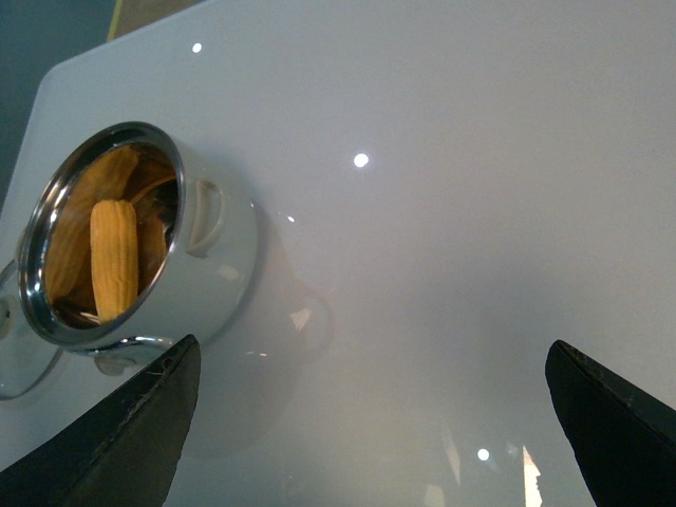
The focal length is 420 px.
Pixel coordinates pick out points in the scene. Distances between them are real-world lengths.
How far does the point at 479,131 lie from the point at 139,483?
0.44 meters

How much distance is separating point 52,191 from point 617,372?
0.57m

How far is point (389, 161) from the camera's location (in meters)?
0.47

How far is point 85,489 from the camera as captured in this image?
0.201ft

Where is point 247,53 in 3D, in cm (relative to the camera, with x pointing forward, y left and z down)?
(62.6, 13.6, -30.7)

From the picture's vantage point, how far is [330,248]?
1.523ft

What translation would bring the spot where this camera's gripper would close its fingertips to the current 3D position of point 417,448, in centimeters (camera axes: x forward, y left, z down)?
(27.2, -6.3, 14.6)

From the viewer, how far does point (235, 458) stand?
0.43 m

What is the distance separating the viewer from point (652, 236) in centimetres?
34.7

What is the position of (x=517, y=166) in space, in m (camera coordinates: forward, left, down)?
(0.410, -0.175, -0.090)

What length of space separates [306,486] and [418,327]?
185 mm

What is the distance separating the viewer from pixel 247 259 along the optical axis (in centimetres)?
44.8

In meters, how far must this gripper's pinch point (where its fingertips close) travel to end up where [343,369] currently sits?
0.33

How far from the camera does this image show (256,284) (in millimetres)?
485

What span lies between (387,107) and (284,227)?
0.614 feet

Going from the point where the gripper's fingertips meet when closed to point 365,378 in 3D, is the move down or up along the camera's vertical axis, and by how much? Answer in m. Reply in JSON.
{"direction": "down", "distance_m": 0.094}

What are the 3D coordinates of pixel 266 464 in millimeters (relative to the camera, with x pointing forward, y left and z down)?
(421, 72, 207)

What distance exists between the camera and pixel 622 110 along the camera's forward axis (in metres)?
0.39

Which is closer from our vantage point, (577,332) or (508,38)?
(577,332)

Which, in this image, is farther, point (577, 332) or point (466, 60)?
point (466, 60)

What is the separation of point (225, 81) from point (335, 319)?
1.351 ft

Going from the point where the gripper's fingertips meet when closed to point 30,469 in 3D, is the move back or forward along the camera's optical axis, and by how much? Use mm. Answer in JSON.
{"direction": "back", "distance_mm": 39}

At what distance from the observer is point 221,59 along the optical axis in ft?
2.12

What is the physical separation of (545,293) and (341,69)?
1.226 ft
